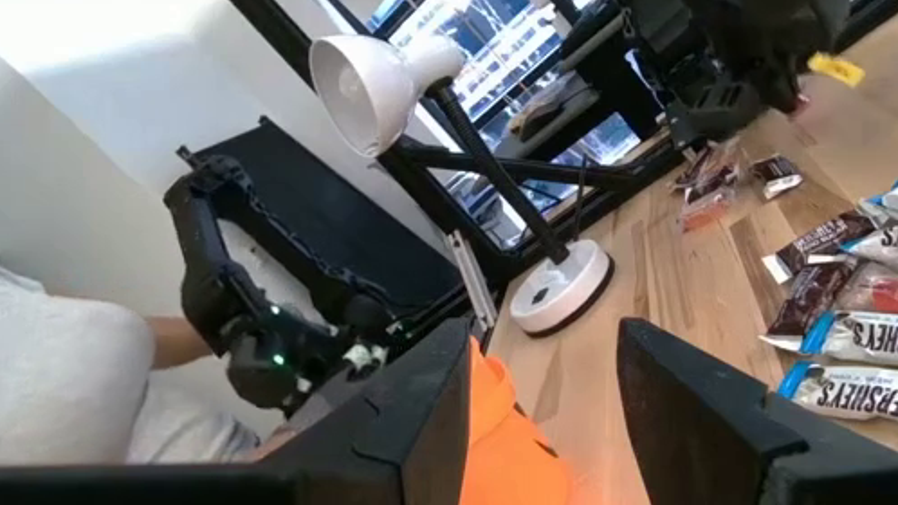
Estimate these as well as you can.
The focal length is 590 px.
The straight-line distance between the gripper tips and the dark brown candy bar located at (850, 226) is 35.9 centimetres.
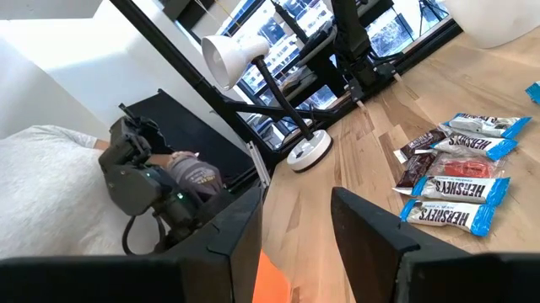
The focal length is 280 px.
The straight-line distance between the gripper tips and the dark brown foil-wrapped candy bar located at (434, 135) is 34.5 centimetres.
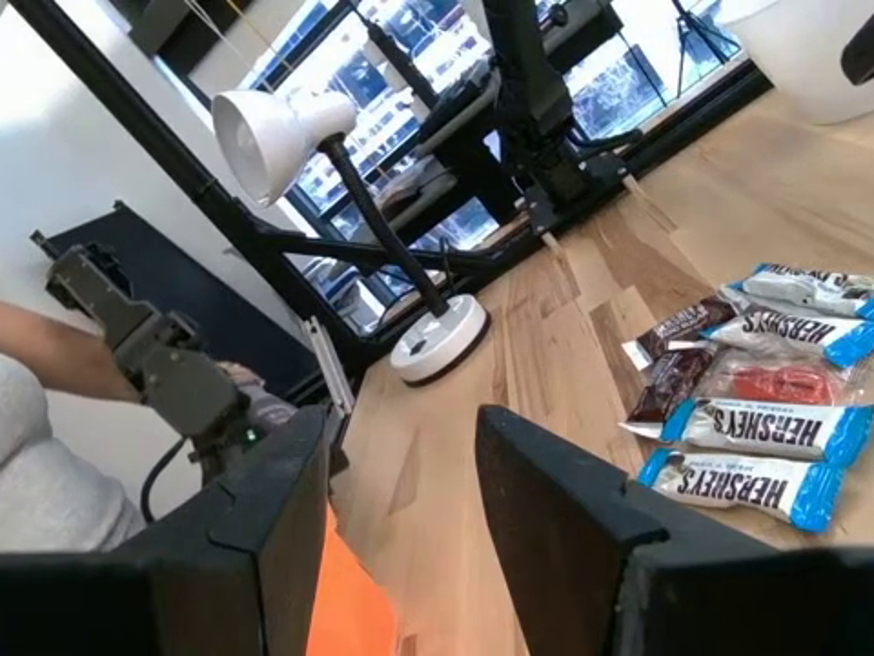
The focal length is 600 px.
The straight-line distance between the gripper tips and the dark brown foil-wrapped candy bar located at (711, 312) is 34.8 centimetres.
